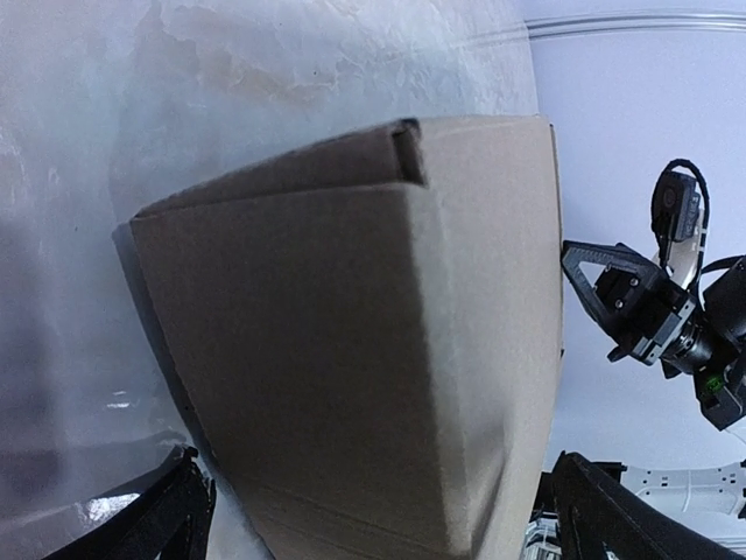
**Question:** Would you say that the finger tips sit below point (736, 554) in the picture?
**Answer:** no

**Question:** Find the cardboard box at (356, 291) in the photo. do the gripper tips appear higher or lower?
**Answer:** lower

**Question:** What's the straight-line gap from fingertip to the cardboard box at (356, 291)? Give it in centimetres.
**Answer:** 6 centimeters

